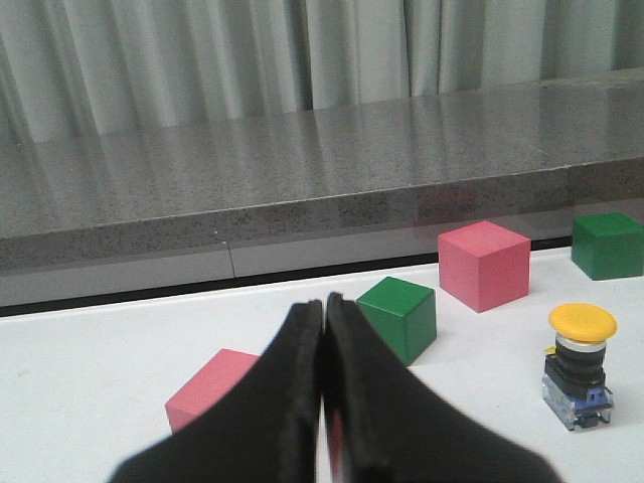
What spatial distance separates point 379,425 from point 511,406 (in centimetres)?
33.5

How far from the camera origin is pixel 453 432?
0.214 ft

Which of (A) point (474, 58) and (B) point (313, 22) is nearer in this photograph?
(B) point (313, 22)

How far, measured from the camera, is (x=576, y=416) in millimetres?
322

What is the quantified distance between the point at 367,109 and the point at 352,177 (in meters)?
0.502

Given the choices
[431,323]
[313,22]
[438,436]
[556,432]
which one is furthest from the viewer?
[313,22]

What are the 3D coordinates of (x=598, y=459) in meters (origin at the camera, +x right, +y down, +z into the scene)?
(0.171, 0.149, 0.308)

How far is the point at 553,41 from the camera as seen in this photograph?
45.44 inches

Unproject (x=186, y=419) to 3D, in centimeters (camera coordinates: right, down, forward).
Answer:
(-8.3, 12.1, 30.2)

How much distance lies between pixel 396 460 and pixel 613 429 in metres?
0.344

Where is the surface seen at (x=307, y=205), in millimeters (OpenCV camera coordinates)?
(-17, -14, 532)

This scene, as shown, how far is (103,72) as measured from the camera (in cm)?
112.3

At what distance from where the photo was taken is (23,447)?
1.235 ft

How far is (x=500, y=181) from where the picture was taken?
52.6cm

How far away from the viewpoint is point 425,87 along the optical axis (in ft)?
3.719

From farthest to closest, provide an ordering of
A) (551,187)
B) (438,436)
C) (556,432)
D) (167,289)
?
(167,289) → (551,187) → (556,432) → (438,436)

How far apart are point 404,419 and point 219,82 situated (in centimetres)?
115.3

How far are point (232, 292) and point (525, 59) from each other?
924 mm

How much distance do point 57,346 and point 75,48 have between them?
818mm

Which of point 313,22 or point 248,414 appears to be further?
point 313,22

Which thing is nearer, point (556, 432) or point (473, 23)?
point (556, 432)

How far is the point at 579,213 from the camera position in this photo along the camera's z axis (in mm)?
547

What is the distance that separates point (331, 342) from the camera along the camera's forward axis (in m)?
0.106
